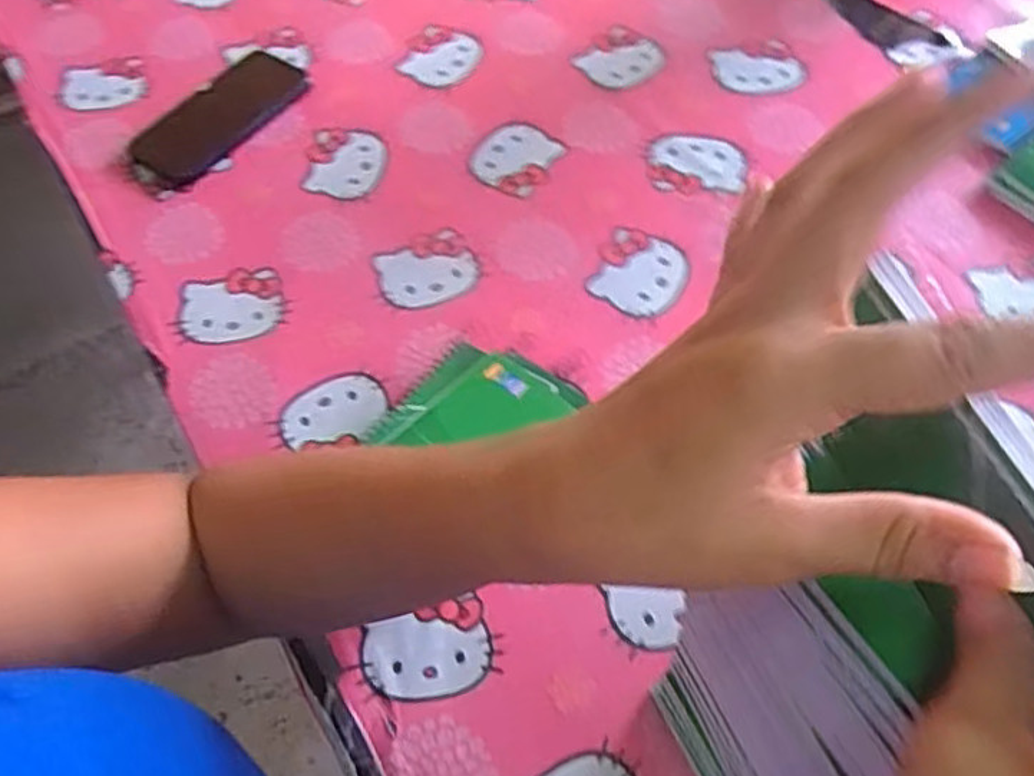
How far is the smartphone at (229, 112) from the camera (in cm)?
76.9
